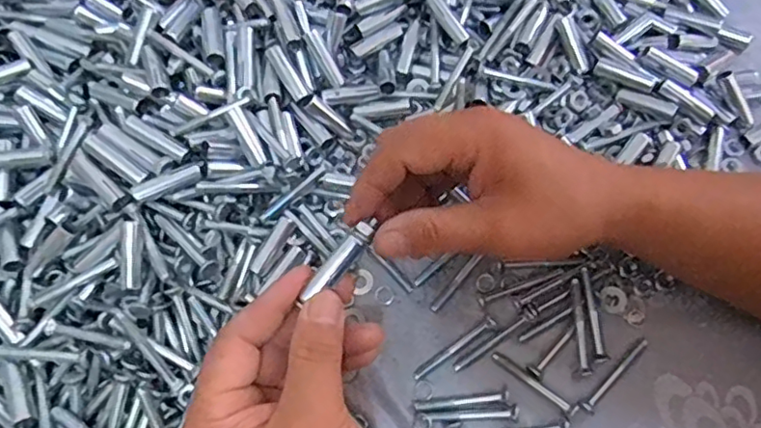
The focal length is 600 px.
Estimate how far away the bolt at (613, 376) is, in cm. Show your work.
Edge pixels: (647, 342), (581, 411)
Real span ≈ 5.5 cm
Span in pixels = √((647 - 581)² + (411 - 342)²) = 95 px
Depth = focal length · real span / span in pixels = 600 · 5.5 / 95 = 34.7 cm
